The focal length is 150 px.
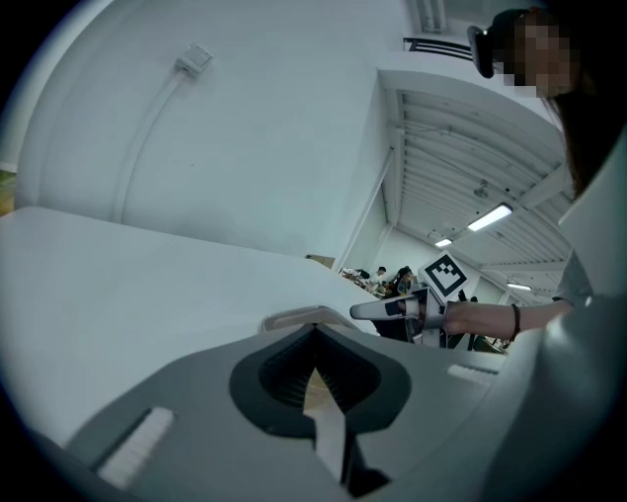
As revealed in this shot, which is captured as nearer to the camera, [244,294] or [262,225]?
[244,294]

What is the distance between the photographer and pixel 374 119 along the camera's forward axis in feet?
3.388

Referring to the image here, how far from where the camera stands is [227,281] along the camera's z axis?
1.014ft

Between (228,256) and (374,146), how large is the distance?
1653 mm

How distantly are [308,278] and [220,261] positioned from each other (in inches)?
12.56

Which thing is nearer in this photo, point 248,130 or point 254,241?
point 248,130

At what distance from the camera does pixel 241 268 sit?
1.281 feet

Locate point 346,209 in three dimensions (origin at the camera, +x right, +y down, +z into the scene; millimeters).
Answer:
(314, -405, 1387)

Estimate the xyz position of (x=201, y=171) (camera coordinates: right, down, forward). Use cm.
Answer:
(-35.9, -25.6, 37.9)

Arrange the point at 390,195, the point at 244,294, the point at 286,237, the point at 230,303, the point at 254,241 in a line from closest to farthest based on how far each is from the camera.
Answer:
the point at 230,303 → the point at 244,294 → the point at 254,241 → the point at 286,237 → the point at 390,195

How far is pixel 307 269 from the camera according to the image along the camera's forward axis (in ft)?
2.152

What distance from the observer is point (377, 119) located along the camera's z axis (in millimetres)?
1071

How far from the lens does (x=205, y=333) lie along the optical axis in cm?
17.3

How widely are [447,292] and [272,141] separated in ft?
2.337

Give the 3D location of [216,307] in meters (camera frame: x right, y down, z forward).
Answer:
(-0.171, 0.101, 0.227)

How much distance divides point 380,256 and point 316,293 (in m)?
4.731

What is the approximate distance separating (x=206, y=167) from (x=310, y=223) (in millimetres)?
718

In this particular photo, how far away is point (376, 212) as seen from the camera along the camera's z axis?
3137 millimetres

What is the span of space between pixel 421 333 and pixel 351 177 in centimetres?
126.3

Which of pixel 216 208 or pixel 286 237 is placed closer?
pixel 216 208

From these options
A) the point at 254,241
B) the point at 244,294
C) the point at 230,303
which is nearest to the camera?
the point at 230,303

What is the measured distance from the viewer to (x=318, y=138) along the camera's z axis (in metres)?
0.698

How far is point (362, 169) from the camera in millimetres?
1298
